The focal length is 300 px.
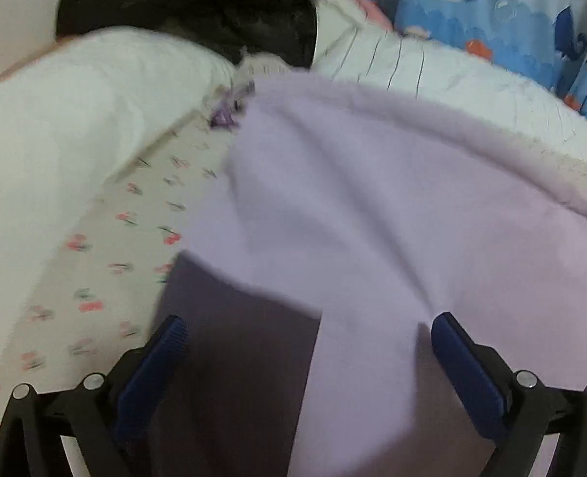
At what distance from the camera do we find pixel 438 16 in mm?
614

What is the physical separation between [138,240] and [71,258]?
53 millimetres

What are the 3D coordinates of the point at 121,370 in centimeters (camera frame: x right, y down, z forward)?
(-5.3, 4.0, 7.4)

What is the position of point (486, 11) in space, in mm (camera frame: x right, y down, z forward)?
(564, -677, 553)

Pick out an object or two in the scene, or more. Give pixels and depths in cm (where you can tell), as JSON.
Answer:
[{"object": "white duvet", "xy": [39, 143]}, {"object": "large lilac garment", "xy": [405, 225]}, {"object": "cherry-print bed sheet", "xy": [122, 259], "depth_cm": 18.0}]

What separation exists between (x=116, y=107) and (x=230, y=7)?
343 mm

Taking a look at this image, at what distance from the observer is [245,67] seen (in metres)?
0.41

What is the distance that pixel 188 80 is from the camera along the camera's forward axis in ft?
1.02

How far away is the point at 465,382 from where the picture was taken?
82 millimetres

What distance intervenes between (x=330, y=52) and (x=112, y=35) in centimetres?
42.4

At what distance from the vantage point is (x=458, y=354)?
0.09 m

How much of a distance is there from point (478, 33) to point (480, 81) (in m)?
0.28

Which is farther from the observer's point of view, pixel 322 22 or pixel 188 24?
pixel 322 22

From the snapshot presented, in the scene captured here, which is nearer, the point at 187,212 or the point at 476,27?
the point at 187,212

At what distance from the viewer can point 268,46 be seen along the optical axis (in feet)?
1.46

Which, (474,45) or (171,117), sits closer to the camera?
(171,117)

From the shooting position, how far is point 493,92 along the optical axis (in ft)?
1.67

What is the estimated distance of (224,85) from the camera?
0.36 m
